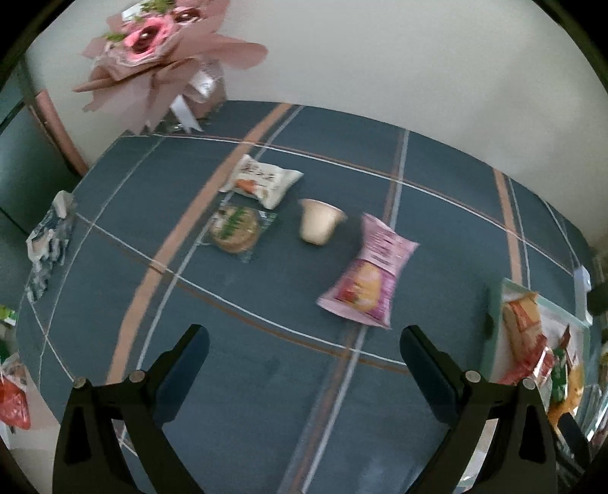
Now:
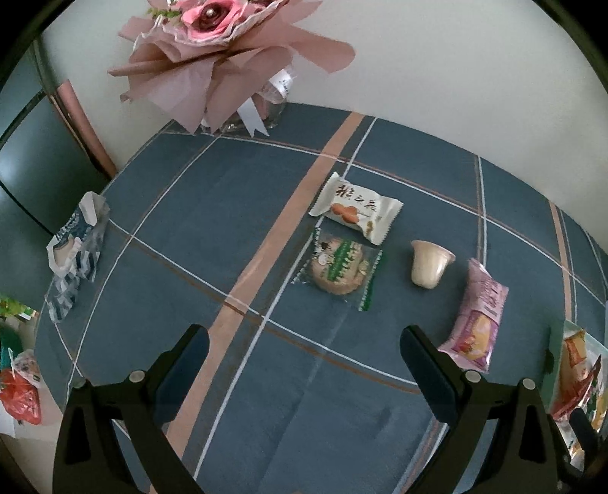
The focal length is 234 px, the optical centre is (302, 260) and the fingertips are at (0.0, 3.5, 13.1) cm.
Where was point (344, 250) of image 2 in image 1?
[238, 214]
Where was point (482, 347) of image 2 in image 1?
[372, 297]
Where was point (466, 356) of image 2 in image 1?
[355, 307]
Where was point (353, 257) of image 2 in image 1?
[244, 219]
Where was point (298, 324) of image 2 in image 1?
[200, 279]
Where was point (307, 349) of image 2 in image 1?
[205, 299]
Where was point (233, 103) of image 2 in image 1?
[164, 108]
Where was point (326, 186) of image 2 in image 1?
[237, 167]
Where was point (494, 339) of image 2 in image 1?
[389, 290]
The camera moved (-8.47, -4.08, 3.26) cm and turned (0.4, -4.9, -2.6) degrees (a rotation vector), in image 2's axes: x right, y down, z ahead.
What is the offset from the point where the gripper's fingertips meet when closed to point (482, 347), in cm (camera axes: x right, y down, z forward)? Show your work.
In image 1: (372, 297)
Lens distortion: too large to triangulate
Depth by eye ≈ 14.7 cm
Right of the camera ≈ 15.5 cm
Down from the camera ≈ 7.5 cm
From the fingertips = (right, down, depth) − fingertips = (15.5, 7.5, 14.7) − (0.0, 3.5, 13.1) = (15.5, 4.0, 1.6) cm
Between the fingers? no
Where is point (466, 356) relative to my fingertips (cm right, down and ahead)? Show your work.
In image 1: (355, 307)
Lens distortion: too large to triangulate
Depth by eye ≈ 15.3 cm
Right of the camera ≈ 14.2 cm
Down from the camera ≈ 8.3 cm
From the fingertips = (right, down, depth) − fingertips = (14.2, 8.3, 15.3) − (0.0, 3.5, 13.1) = (14.2, 4.8, 2.2) cm
Between the fingers? no
